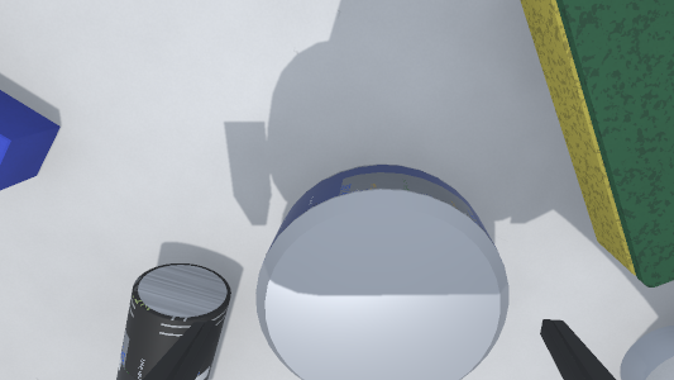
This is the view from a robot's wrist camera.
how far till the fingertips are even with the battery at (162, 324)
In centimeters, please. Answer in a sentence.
The remaining forward travel before the fingers are even with the battery at (162, 324) is 1.5 cm.
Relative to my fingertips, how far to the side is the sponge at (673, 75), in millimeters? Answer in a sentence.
With respect to the gripper tips, the lateral displacement of the sponge at (673, 75) is 80 mm right.
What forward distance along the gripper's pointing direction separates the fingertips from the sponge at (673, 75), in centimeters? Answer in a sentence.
For the fingertips to be even with the sponge at (673, 75), the arm must advance 1.9 cm.
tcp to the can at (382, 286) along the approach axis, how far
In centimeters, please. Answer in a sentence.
The gripper's remaining advance to be level with the can at (382, 286) is 1.4 cm.
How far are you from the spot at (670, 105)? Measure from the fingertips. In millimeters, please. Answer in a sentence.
Distance from the claw tips to the spot at (670, 105) is estimated at 102 mm.
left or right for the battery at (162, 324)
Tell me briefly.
The battery at (162, 324) is positioned to the gripper's left.
